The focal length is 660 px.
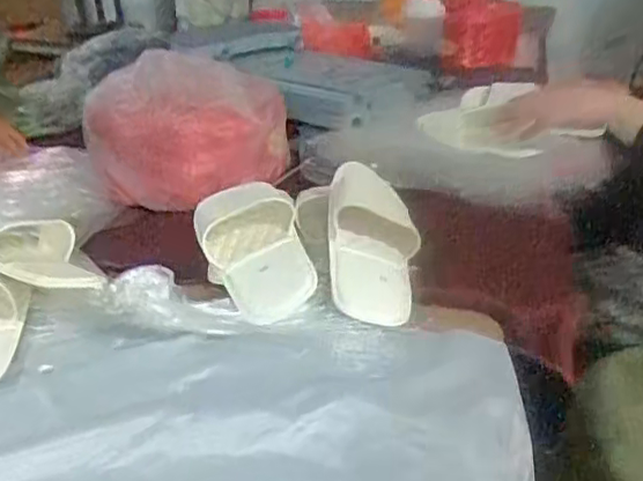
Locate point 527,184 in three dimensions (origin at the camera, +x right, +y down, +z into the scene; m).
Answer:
(0.300, -0.081, 0.959)

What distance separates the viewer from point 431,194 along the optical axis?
933mm

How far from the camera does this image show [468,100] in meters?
1.001

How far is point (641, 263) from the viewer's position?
932 millimetres

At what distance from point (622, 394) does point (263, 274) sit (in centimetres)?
47.7

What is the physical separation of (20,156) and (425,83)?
0.773 m

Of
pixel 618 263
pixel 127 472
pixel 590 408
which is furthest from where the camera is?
pixel 618 263

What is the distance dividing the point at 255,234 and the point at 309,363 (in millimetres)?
209

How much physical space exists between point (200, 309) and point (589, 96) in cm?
71.0

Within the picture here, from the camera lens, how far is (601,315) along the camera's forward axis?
3.106 feet

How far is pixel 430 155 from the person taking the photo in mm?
1032

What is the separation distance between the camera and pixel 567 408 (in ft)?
2.445

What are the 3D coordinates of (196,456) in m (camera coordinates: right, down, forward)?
(-0.099, 0.171, 0.522)

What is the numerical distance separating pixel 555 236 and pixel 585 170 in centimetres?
14.6

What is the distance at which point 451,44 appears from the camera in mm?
1741

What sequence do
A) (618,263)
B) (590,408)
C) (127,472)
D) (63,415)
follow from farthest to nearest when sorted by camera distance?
(618,263) → (590,408) → (63,415) → (127,472)

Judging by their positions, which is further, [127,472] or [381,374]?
[381,374]

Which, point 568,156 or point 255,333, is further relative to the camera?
point 568,156

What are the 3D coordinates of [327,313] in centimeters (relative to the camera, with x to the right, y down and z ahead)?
(0.7, 7.6, 68.1)

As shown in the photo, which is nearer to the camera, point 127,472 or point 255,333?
point 127,472

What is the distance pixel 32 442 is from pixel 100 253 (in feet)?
1.077

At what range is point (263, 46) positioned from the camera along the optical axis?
1478mm

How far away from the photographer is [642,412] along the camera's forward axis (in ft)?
2.639
